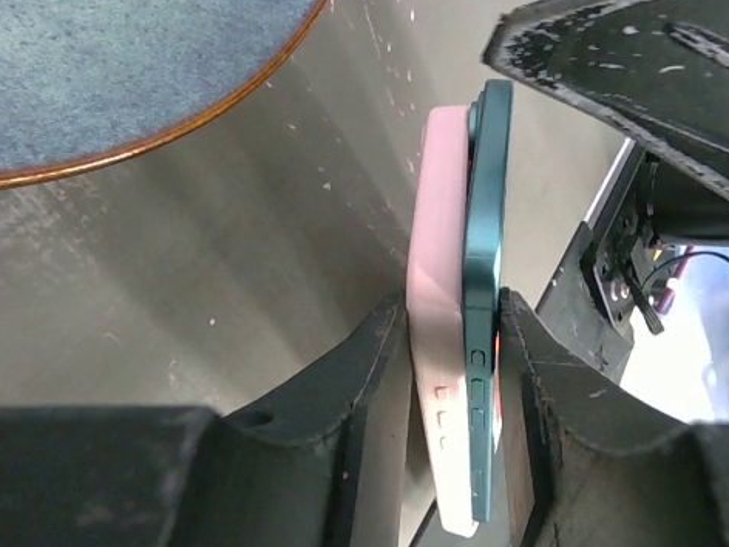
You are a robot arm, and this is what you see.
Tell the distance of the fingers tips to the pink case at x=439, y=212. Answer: Roughly 1.2 in.
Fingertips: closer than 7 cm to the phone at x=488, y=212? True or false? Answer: True
